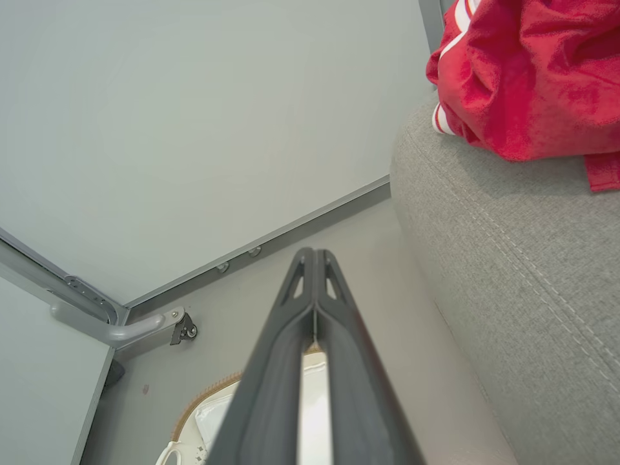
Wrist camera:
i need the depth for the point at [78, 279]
30.6 inches
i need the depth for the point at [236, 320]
29.4 inches
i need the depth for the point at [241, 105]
23.2 inches
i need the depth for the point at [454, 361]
18.8 inches
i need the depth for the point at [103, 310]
32.2 inches
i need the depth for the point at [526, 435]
8.3 inches
